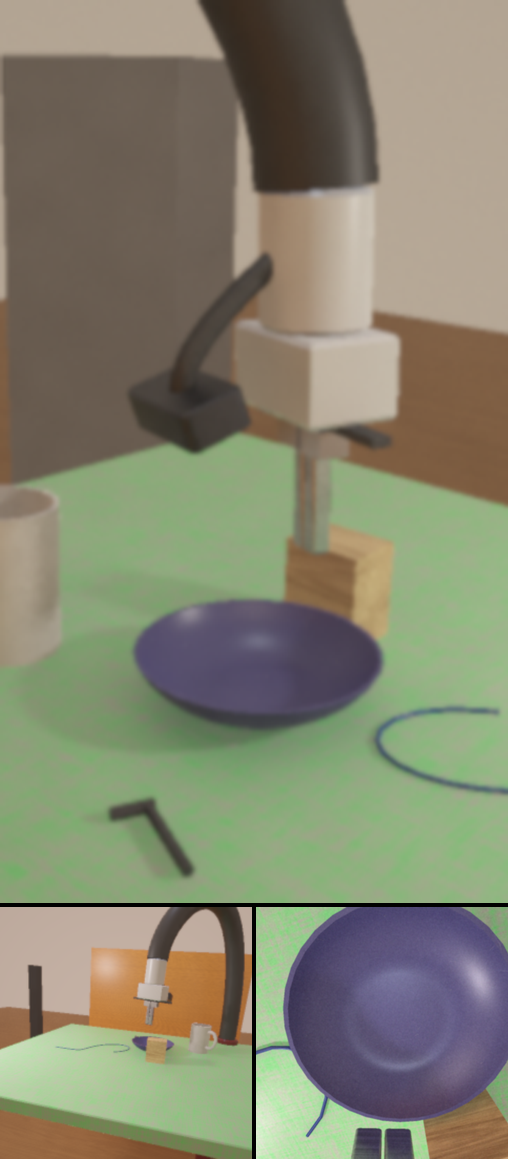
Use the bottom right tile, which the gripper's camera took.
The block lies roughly 87 mm from the fingertips.
